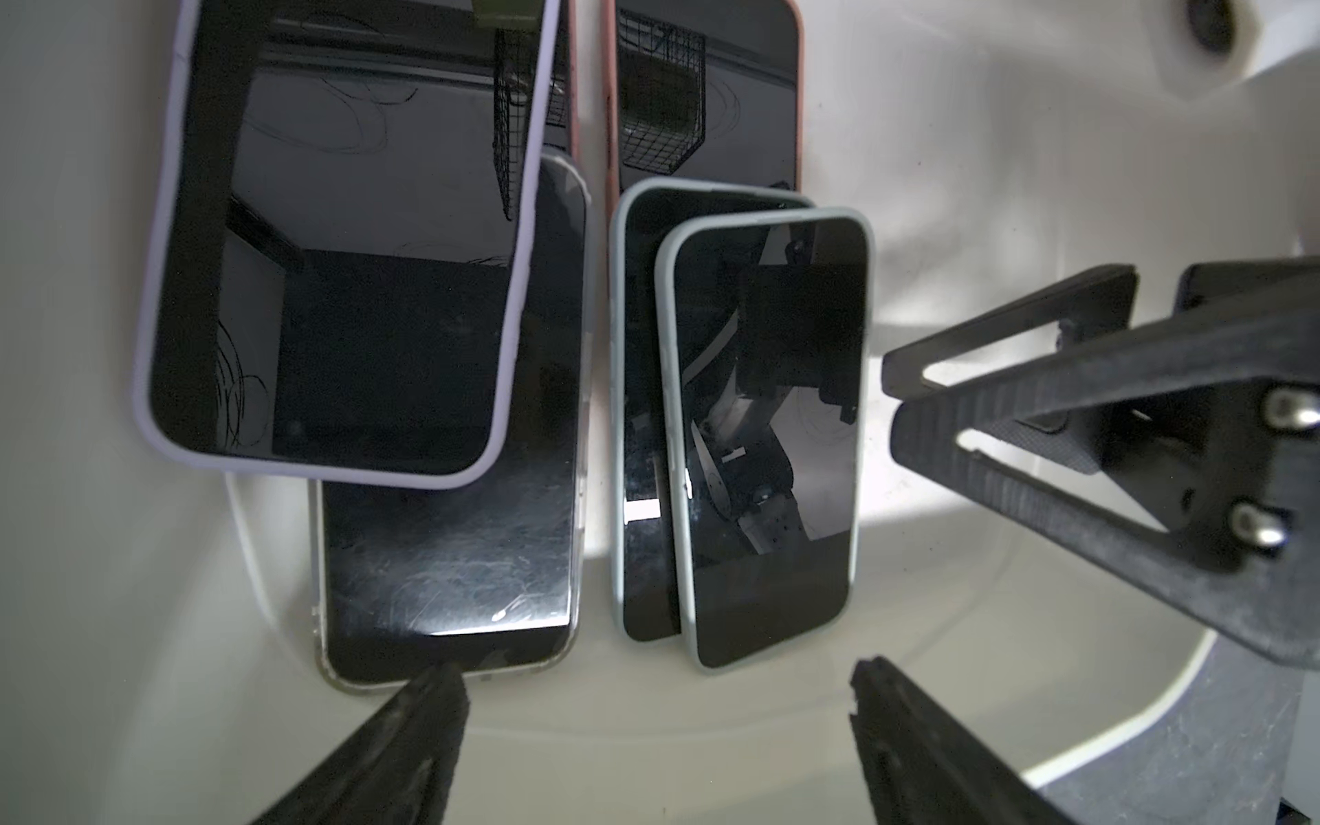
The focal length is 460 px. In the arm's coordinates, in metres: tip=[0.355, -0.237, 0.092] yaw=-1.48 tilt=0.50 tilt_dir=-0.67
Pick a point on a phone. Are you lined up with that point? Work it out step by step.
Phone: pixel (763, 324)
Going straight down, the gripper lands at: (589, 555)
Offset right in the image ≈ 0.055 m
Offset up in the image ≈ 0.071 m
Image right, in the arm's axes = (cos(yaw), sin(yaw)) = (cos(-1.48), sin(-1.48)) = (0.091, -0.996)
Image up, in the arm's axes = (-sin(yaw), cos(yaw)) = (0.996, 0.091)
Move = offset right * image right + offset up * image up = 0.055 * (0.091, -0.996) + 0.071 * (0.996, 0.091) = (0.076, -0.048) m
Goal = tip + move = (0.355, -0.237) + (0.076, -0.048) = (0.431, -0.285) m
Distance to move = sqrt(0.076^2 + (-0.048)^2) = 0.090 m
Lined up (within 0.02 m)? 0.090 >= 0.02, so no
